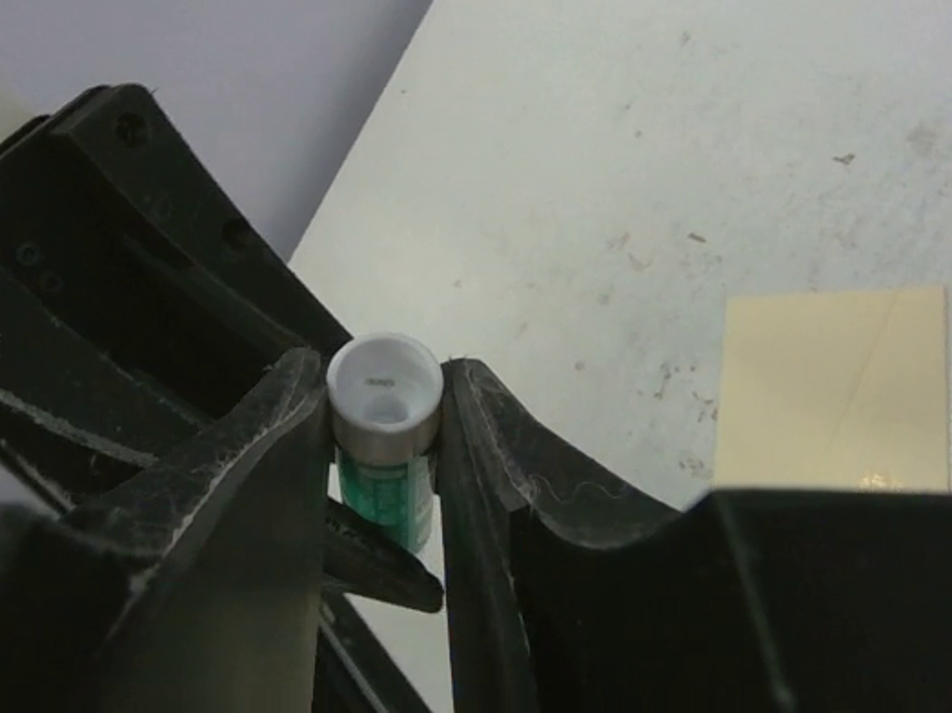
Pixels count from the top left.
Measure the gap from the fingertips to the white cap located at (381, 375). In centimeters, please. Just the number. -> 1.7
